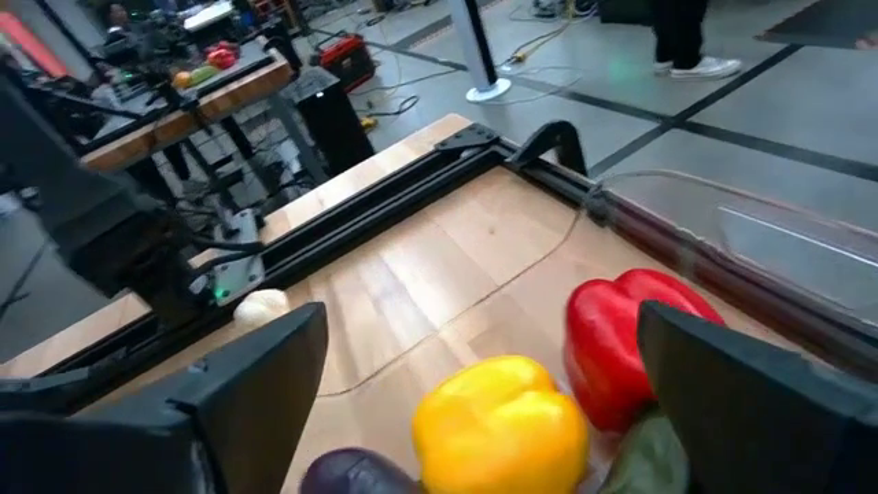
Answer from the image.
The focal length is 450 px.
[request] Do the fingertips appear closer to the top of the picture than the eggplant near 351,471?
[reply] yes
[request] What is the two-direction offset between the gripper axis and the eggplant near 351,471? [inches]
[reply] 1.8 in left, 3.7 in down
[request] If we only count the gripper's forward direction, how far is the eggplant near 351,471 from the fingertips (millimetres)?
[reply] 43 mm
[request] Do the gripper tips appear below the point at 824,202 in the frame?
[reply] yes
